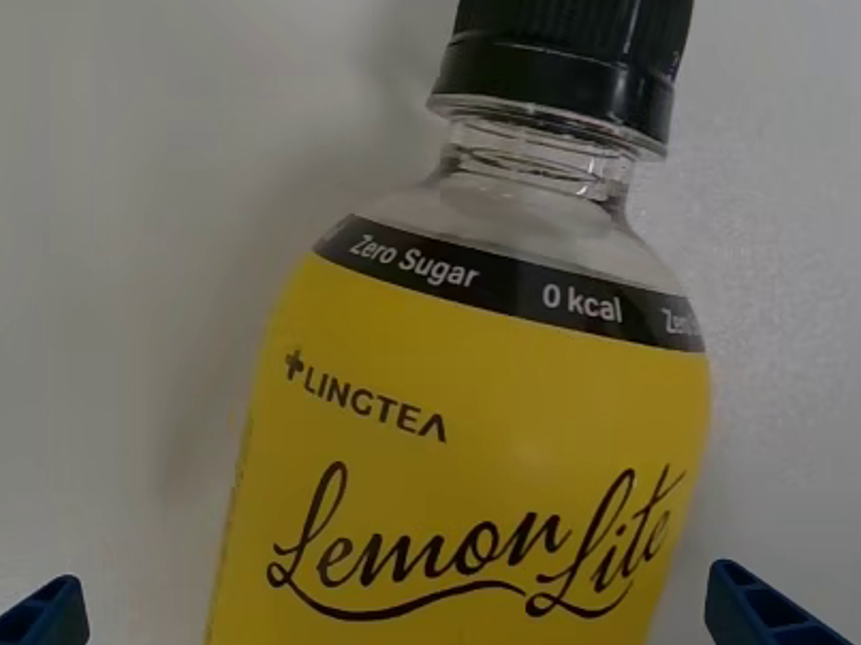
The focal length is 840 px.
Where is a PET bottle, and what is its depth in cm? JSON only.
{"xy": [454, 564], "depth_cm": 9.3}
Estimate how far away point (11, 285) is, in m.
0.146
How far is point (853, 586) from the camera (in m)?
0.161
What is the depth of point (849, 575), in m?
0.160
